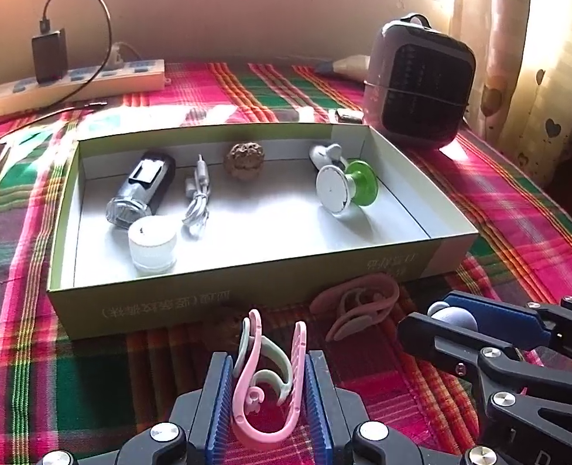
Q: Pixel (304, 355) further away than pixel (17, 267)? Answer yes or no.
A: No.
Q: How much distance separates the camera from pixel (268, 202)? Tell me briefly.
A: 248 millimeters or so.
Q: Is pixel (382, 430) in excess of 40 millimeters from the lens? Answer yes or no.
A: Yes.
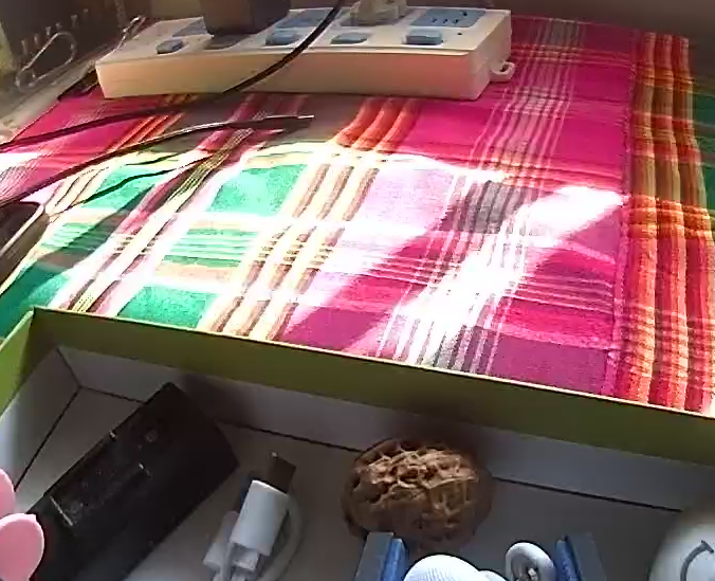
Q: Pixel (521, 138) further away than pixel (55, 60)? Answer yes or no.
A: No.
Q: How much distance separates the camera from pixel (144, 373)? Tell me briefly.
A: 172 millimeters or so.
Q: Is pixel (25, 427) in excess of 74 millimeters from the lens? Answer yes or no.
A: Yes.
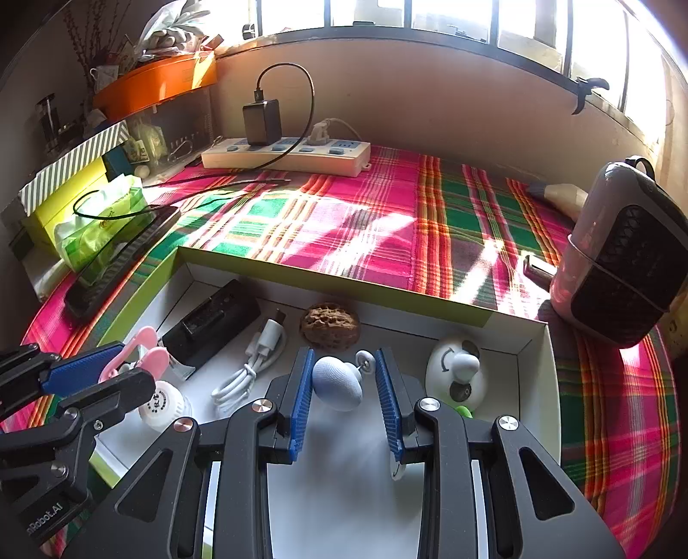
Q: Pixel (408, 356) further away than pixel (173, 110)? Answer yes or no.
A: No.
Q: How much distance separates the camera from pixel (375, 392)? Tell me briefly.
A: 128 millimeters or so.
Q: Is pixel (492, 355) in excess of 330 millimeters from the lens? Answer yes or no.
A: No.
